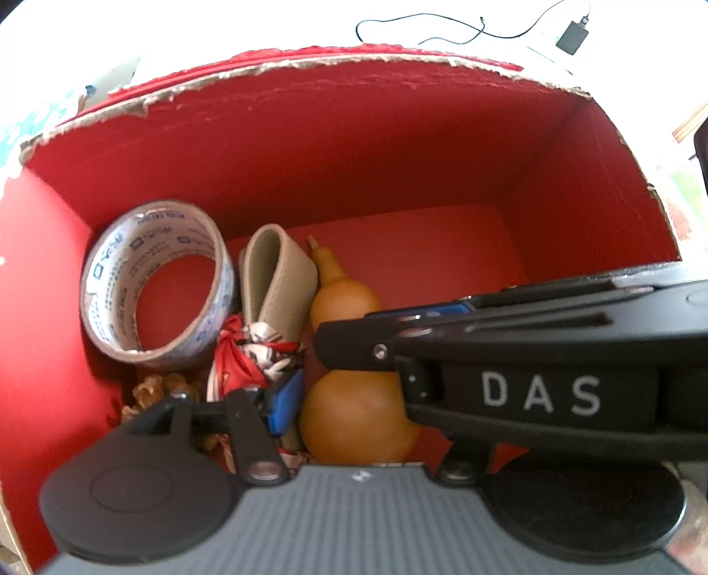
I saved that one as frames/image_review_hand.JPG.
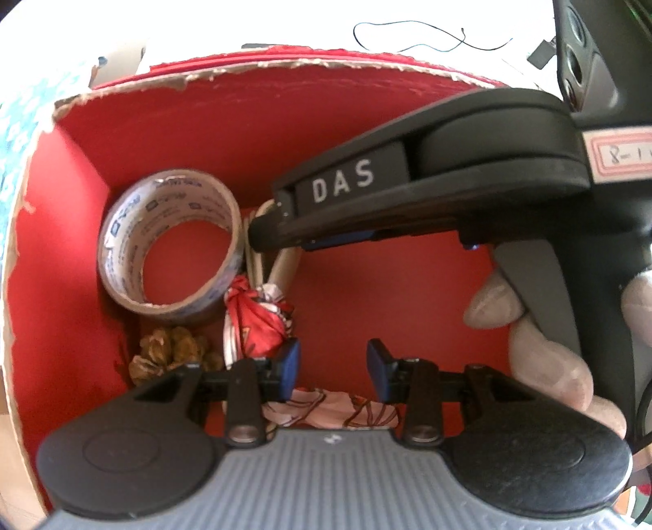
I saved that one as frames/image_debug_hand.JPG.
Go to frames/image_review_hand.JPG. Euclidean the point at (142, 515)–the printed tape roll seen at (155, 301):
6.5 in
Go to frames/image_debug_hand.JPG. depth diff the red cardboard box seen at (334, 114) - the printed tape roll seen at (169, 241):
-1.9 in
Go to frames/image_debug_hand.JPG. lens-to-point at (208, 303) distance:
5.6 in
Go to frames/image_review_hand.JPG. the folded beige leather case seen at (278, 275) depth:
5.9 in
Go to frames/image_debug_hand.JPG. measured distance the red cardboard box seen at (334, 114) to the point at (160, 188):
4.2 in
